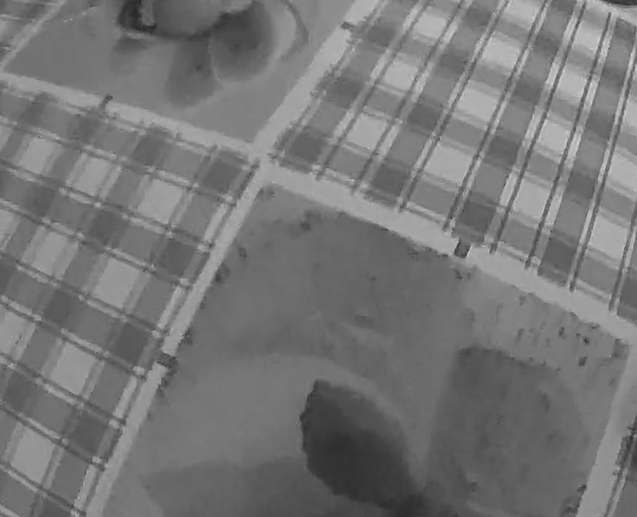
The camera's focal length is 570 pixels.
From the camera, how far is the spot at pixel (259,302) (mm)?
149 mm

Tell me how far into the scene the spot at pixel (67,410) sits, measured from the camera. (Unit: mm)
140 mm

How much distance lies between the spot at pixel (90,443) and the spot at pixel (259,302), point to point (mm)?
59 mm

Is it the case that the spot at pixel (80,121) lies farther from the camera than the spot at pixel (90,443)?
yes

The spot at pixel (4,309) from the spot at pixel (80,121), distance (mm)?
66 mm

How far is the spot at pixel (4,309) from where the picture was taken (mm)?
152 mm

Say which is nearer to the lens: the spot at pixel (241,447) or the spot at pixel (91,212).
the spot at pixel (241,447)

